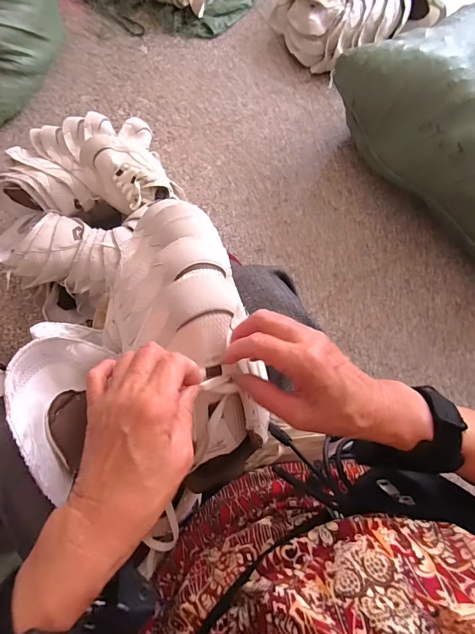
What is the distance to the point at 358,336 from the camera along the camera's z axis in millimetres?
913

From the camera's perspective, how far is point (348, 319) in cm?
92.3

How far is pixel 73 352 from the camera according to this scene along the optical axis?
1.198ft

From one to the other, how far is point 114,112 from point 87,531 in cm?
115.6

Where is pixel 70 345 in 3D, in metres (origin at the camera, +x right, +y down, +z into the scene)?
(-0.174, 0.028, 0.363)

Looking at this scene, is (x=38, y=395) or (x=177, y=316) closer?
(x=177, y=316)

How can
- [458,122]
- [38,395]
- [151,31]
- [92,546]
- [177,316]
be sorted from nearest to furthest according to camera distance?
[92,546]
[177,316]
[38,395]
[458,122]
[151,31]

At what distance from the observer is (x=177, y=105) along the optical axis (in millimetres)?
1057

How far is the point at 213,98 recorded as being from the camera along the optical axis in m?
1.070

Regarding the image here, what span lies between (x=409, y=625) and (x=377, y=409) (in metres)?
0.122

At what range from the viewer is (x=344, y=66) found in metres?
0.864

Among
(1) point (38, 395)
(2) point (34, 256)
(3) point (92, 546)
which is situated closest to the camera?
(3) point (92, 546)

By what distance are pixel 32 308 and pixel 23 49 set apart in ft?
2.332

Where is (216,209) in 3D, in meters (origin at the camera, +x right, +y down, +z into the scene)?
(-0.061, -0.307, 0.980)

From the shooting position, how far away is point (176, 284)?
0.294 meters

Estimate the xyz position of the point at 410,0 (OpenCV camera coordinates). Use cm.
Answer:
(53.5, -98.3, 105.0)

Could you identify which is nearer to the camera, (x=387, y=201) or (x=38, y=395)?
(x=38, y=395)

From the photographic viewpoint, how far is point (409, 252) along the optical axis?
3.219 feet

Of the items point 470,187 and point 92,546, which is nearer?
point 92,546

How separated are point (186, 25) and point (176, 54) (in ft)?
0.388

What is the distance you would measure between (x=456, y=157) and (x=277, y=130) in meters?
0.507

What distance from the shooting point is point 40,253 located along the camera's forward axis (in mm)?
669

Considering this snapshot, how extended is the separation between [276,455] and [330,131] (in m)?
1.003
